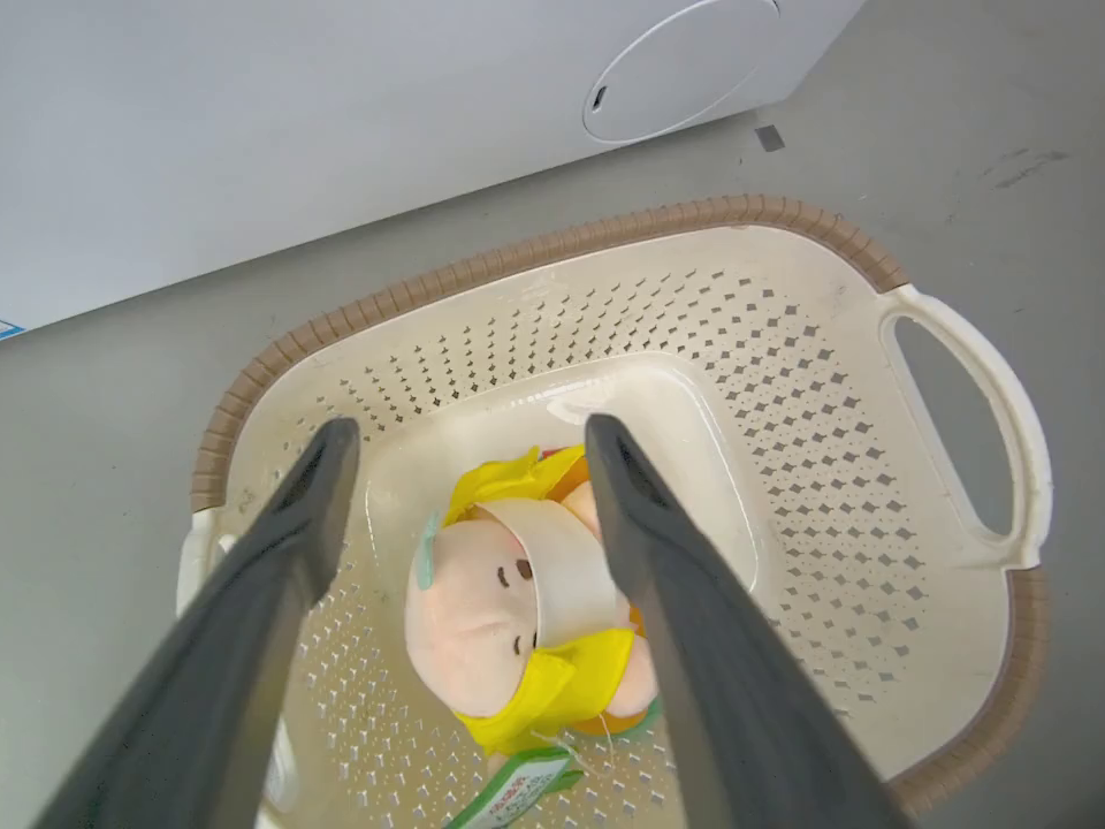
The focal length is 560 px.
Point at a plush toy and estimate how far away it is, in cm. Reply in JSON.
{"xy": [530, 652], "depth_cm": 20.5}
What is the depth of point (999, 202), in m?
0.400
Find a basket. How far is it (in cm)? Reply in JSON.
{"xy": [693, 318], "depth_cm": 30.1}
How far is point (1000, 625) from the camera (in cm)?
20.8
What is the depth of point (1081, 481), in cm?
35.8
